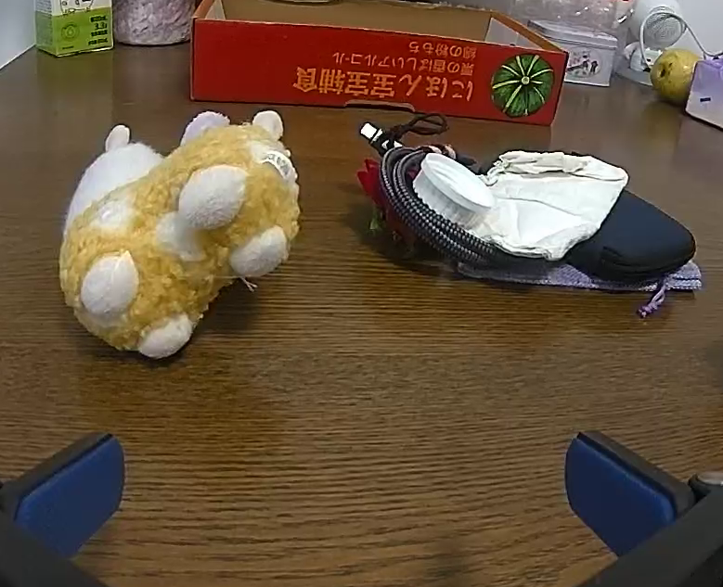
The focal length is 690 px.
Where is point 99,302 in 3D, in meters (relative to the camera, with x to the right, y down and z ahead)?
(-0.092, 0.004, 0.231)

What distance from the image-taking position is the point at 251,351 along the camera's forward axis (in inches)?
10.84

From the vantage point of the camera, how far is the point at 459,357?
28.7 cm

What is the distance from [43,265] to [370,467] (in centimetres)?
19.3

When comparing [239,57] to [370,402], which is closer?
[370,402]

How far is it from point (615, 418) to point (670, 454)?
0.091 ft

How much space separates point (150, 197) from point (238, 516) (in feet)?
0.376

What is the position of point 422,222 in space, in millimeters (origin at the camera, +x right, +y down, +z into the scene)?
(29, -33, 321)

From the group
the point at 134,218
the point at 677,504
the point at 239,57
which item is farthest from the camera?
the point at 239,57

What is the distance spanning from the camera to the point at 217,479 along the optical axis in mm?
216

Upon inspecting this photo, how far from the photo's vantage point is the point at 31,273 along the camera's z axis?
0.306 meters

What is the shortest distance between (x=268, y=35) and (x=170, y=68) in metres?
0.172

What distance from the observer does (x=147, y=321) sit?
242mm

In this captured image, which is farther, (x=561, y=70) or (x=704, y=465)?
(x=561, y=70)

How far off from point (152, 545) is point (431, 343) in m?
0.148

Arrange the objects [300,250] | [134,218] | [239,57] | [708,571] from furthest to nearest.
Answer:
[239,57] > [300,250] > [134,218] > [708,571]

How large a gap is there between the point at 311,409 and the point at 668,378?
160 millimetres

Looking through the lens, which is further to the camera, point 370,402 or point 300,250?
point 300,250

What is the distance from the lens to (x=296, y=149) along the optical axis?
1.574 feet

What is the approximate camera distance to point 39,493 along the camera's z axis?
0.102m

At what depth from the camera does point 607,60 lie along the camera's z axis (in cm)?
78.6

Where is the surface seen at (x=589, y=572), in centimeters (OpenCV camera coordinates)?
(7.1, 8.8, 19.6)

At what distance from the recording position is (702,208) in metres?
0.480
